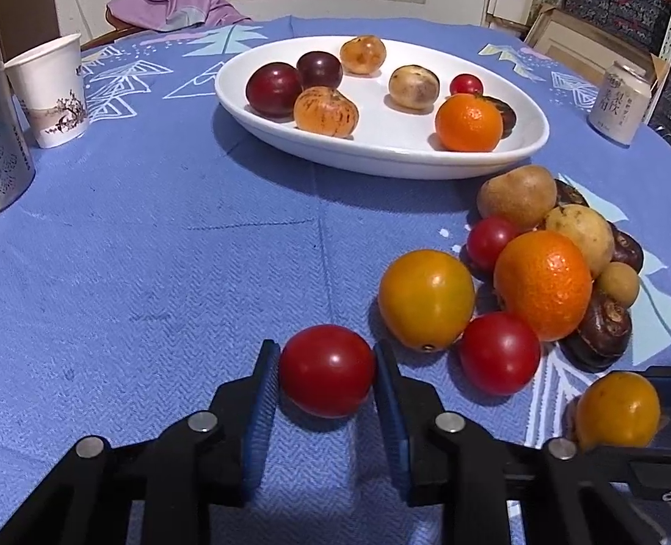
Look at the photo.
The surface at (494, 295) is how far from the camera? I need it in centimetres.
17.2 cm
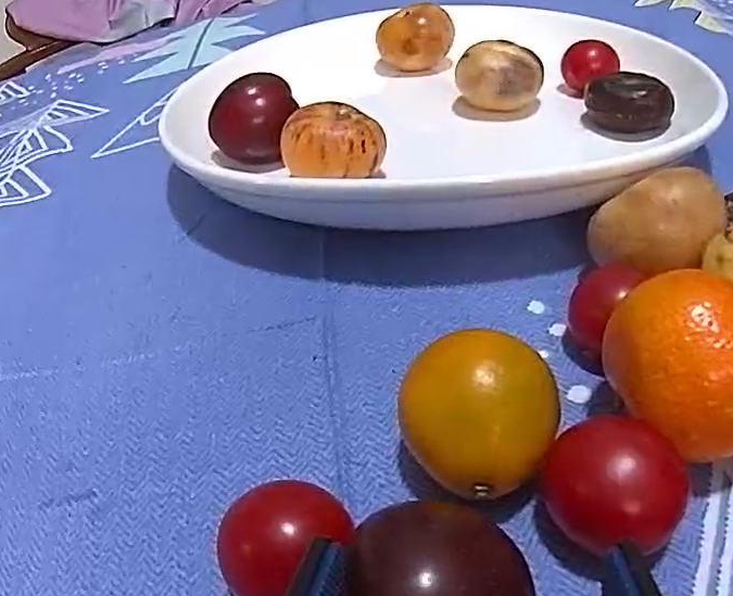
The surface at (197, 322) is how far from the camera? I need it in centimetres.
22.2 cm
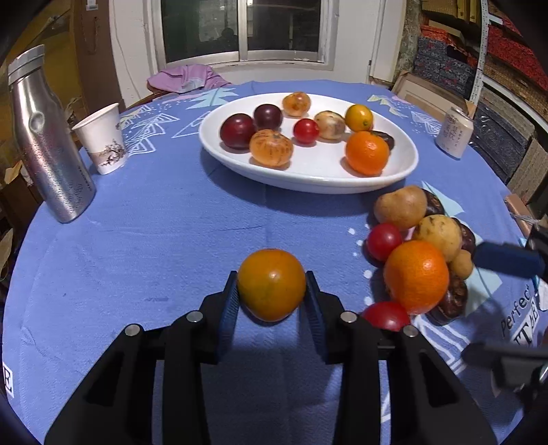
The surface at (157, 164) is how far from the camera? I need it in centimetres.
22.4 cm
